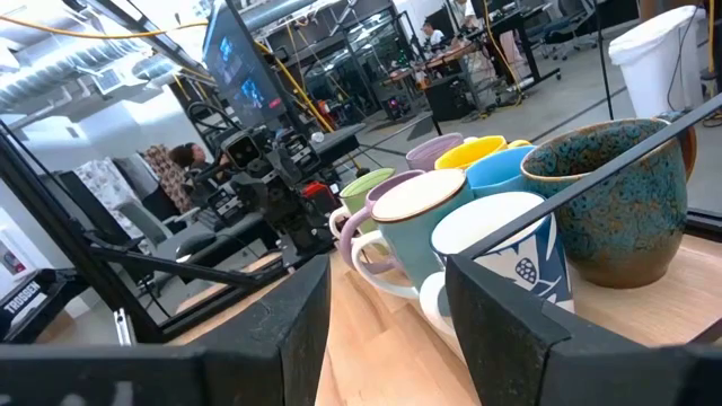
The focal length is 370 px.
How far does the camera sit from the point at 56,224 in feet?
2.05

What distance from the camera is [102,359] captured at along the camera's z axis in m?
0.03

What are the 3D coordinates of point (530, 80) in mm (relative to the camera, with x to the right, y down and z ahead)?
(2047, -1478, 4301)

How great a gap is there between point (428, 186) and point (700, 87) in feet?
9.38

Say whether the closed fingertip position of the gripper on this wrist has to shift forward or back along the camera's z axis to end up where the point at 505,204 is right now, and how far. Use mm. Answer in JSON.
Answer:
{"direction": "forward", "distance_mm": 156}

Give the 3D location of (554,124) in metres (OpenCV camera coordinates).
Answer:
(1.672, -0.686, 3.088)

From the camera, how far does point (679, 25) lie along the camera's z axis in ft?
6.67

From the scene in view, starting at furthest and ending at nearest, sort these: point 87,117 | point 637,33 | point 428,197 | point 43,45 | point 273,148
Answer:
point 87,117 > point 43,45 > point 637,33 > point 273,148 > point 428,197

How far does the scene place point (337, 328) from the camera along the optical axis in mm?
508

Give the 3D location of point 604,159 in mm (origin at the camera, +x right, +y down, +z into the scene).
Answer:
(212, -39, 311)

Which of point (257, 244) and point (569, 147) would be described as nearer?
point (569, 147)

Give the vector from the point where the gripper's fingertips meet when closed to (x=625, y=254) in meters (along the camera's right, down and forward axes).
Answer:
(0.189, 0.018, 0.160)

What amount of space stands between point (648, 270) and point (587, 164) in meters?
0.10

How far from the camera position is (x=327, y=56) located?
207.79 inches

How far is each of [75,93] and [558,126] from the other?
17.348 ft

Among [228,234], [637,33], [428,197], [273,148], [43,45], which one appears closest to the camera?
[428,197]

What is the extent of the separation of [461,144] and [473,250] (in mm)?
342

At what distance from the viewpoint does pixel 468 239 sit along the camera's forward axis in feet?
0.81

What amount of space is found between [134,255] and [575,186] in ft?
2.48

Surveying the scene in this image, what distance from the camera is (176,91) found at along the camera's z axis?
15.662 ft

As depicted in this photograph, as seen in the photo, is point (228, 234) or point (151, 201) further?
point (151, 201)

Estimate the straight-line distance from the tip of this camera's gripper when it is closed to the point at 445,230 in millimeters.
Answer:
174

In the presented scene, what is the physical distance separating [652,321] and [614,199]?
0.10 m

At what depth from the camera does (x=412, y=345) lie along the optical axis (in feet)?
1.36

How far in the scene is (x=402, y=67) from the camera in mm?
5247

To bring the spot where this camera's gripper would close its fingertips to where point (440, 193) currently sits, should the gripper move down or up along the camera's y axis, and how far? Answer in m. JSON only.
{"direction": "up", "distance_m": 0.029}

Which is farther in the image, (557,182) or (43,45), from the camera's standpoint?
(43,45)
